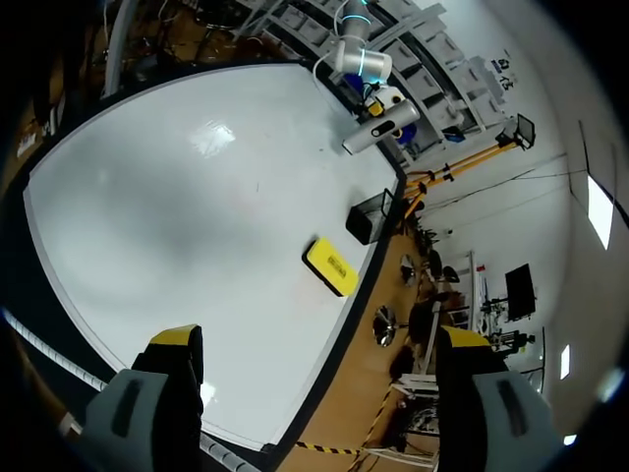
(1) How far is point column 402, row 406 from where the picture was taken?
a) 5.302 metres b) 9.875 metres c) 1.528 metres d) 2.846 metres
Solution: c) 1.528 metres
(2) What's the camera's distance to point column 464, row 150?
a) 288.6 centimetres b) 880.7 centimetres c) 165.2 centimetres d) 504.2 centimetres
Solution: c) 165.2 centimetres
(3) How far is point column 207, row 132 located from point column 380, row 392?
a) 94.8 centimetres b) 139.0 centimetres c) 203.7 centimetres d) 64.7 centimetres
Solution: c) 203.7 centimetres
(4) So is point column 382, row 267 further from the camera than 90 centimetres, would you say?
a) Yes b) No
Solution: a) Yes
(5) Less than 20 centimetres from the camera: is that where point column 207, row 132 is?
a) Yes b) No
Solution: b) No
